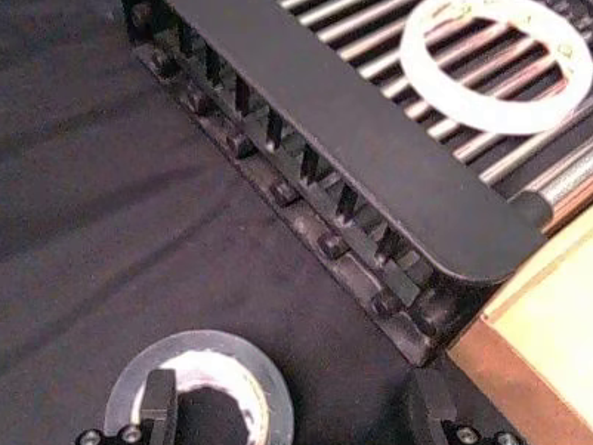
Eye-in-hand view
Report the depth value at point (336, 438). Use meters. Estimated at 0.207m.
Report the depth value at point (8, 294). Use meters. Estimated at 0.225m.
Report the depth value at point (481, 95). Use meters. Estimated at 0.293m.
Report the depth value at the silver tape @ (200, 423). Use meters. Estimated at 0.202m.
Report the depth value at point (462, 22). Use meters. Estimated at 0.316m.
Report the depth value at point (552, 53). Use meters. Estimated at 0.307m.
